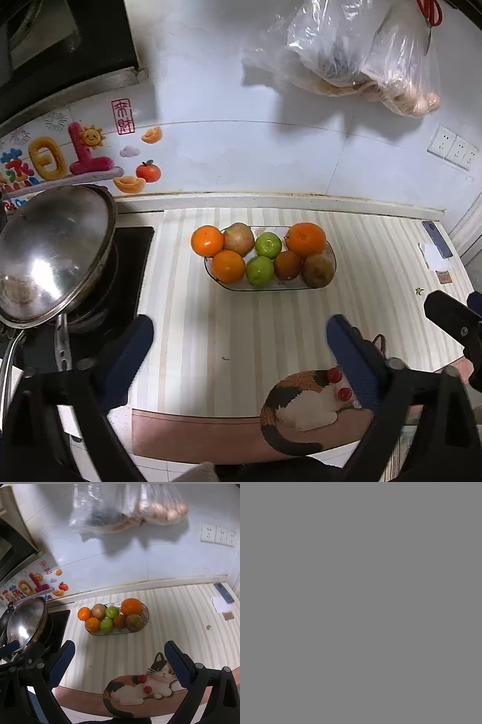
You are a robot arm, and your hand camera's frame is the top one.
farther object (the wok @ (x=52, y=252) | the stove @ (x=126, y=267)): The stove
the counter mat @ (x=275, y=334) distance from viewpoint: 37.9cm
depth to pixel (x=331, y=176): 51.1cm
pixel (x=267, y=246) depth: 43.2cm
